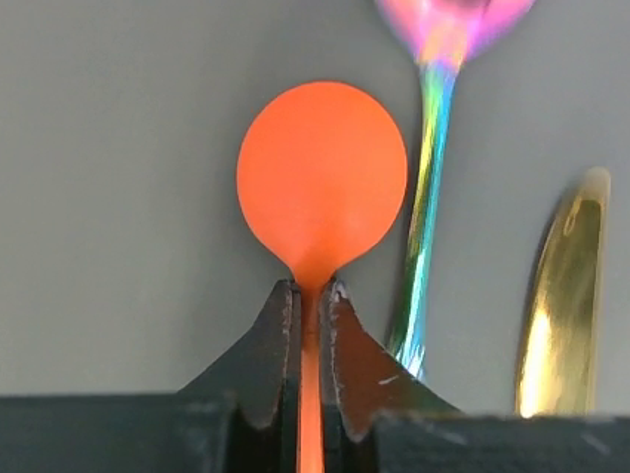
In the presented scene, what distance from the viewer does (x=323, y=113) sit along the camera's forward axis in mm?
134

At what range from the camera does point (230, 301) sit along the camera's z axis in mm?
153

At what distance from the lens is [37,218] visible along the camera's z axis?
148 mm

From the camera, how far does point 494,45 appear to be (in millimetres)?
143

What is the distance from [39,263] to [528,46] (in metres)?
0.137

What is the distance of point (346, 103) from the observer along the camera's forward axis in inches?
5.28

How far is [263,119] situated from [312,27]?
0.088 feet

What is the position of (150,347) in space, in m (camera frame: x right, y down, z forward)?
(-0.044, 0.030, 0.155)

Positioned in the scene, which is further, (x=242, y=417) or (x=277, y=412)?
(x=277, y=412)

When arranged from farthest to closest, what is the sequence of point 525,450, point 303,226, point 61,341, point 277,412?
point 61,341
point 303,226
point 277,412
point 525,450

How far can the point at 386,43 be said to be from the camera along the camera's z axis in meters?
0.142

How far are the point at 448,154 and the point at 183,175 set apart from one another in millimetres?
68

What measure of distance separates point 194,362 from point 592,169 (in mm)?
116

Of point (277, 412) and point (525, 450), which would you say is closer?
point (525, 450)

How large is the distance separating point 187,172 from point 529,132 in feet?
0.288

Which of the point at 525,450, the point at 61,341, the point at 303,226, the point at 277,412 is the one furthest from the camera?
the point at 61,341

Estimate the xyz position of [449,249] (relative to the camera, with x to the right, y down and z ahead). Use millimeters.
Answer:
(35, 3, 152)

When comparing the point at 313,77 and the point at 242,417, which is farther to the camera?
the point at 313,77

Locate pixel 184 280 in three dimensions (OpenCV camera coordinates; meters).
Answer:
(-0.034, 0.012, 0.152)

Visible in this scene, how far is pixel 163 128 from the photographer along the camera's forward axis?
145 mm

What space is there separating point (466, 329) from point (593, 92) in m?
0.069

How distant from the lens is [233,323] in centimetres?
15.5

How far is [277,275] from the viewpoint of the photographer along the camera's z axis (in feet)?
0.500
